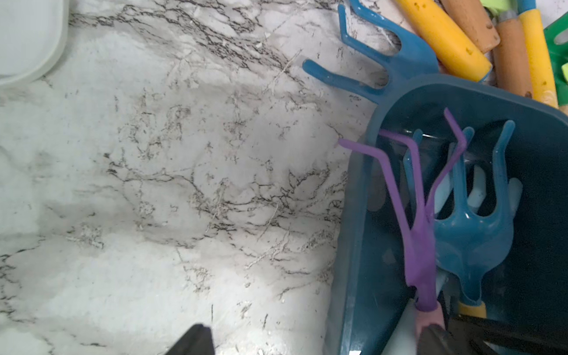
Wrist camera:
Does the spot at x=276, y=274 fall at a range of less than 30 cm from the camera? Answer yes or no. yes
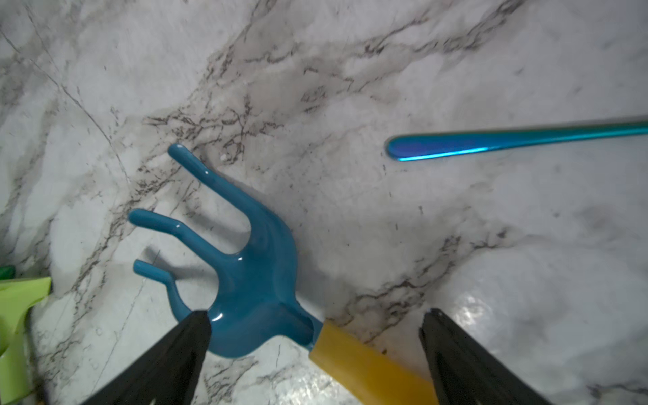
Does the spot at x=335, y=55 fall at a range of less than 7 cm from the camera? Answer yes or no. no
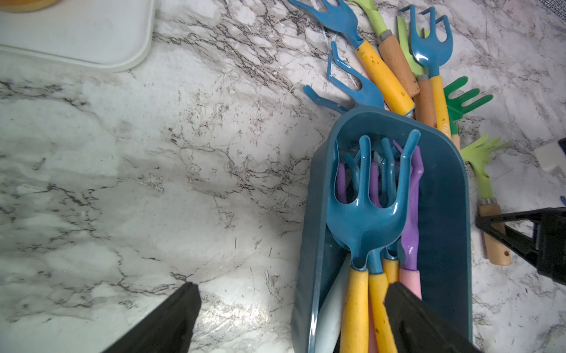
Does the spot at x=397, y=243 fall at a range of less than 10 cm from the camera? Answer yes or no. no
